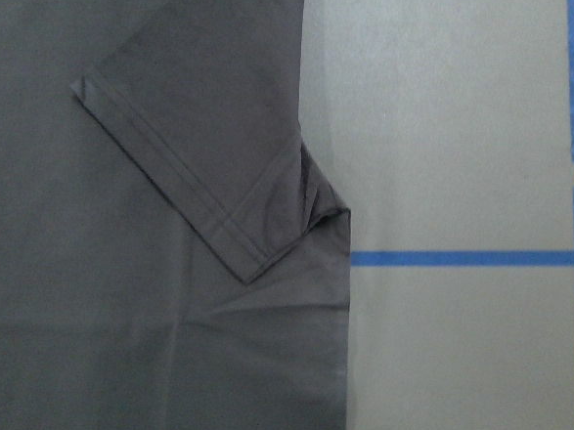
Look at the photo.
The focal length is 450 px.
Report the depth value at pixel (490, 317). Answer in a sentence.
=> I'd say 25.8 centimeters.
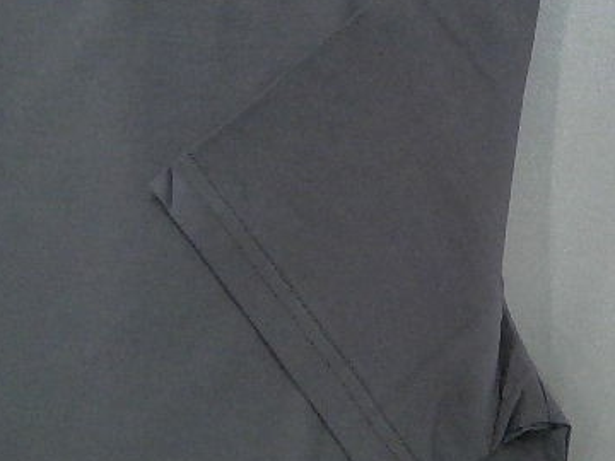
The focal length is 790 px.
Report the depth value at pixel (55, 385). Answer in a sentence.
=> I'd say 34.9 centimeters.
